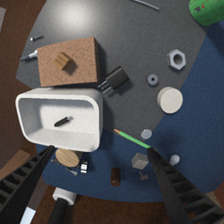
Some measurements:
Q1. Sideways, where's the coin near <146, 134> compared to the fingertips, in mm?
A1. Approximately 90 millimetres to the right.

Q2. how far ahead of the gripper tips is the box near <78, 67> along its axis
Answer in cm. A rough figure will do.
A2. Close to 8 centimetres.

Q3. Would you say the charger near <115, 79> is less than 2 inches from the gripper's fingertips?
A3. nope

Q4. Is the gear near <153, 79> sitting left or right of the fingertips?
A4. Right, judging by the image.

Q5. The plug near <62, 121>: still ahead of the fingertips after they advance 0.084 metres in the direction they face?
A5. yep

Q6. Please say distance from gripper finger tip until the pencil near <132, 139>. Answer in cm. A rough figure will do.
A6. The fingertips are 14 centimetres from the pencil near <132, 139>.

